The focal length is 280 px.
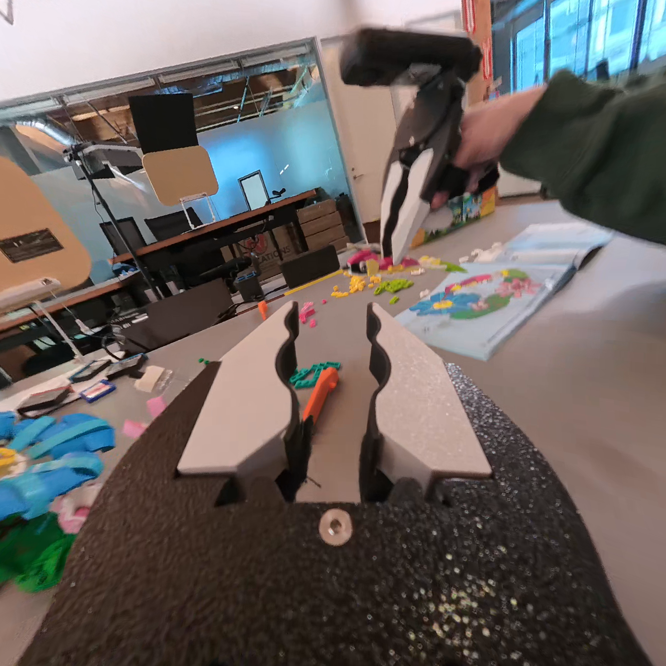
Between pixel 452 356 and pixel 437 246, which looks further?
pixel 437 246

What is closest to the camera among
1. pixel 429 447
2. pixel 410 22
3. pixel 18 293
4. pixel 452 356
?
pixel 429 447

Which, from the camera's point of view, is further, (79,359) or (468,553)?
(79,359)

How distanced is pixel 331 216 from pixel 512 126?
163.25 inches

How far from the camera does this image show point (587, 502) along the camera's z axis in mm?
132

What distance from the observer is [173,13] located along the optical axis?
2.790 metres

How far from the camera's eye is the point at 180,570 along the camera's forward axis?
0.044m

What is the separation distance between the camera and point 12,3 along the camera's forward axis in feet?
7.913

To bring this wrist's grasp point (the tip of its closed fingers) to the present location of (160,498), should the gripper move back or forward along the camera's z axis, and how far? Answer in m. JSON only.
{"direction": "back", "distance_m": 0.095}

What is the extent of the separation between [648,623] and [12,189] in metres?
0.791

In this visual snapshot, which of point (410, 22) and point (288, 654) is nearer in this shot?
point (288, 654)

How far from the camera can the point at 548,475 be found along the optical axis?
62mm

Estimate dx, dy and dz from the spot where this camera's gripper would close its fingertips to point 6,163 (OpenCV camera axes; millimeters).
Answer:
(-525, -258, 297)

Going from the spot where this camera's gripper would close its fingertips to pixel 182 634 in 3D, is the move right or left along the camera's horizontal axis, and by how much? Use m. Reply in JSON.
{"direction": "left", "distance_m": 0.021}

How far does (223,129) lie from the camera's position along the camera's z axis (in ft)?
10.940

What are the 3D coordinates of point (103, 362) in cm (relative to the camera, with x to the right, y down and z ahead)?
(-41.2, 5.3, 50.2)

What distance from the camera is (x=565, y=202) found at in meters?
0.244

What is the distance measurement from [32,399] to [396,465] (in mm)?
575

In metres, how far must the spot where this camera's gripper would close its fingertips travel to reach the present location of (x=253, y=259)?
0.501

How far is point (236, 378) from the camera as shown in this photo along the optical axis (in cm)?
8.7

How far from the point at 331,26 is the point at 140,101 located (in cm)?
349.7

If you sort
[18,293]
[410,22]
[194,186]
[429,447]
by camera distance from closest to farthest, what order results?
1. [429,447]
2. [18,293]
3. [194,186]
4. [410,22]

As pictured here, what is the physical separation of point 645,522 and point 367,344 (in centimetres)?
23.0

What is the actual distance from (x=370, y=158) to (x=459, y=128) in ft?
14.783

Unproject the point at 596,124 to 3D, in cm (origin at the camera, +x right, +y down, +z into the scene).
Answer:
(20.4, -16.2, 21.7)

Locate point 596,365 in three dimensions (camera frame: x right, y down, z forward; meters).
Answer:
(0.188, 0.023, 0.200)

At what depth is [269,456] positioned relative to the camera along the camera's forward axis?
6.8cm
